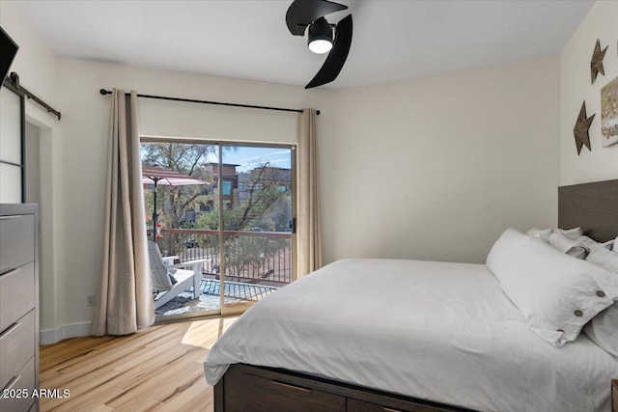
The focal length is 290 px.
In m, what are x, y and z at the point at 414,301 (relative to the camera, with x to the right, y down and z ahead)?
(0.57, 0.52, 1.59)

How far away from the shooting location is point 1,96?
6.31 feet

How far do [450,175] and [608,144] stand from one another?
50.9 inches

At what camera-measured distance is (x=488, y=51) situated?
268cm

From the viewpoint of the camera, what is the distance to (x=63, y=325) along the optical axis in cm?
275

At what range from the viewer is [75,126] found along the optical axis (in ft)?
9.23

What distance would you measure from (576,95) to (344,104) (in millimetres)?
2111

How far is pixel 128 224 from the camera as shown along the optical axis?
110 inches

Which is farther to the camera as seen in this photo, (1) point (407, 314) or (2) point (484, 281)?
(2) point (484, 281)

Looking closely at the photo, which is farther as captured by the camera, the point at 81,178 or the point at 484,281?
the point at 81,178

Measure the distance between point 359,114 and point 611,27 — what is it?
6.81 feet

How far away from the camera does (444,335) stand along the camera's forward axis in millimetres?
1226

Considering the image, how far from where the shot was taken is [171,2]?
2.04 meters

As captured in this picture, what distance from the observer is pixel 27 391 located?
4.43 ft

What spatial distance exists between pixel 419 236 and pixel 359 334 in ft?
7.10

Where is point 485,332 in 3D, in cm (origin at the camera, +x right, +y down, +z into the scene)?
(73, 52, 121)

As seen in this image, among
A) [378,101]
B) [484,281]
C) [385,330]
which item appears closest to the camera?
[385,330]

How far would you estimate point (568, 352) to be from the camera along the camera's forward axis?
3.54 ft

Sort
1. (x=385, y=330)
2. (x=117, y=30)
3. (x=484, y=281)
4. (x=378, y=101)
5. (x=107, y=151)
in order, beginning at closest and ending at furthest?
(x=385, y=330)
(x=484, y=281)
(x=117, y=30)
(x=107, y=151)
(x=378, y=101)

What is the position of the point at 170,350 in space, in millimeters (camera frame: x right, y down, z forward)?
(-1171, 1224, 2479)

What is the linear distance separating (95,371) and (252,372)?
151 cm

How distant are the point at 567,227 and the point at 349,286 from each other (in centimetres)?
196
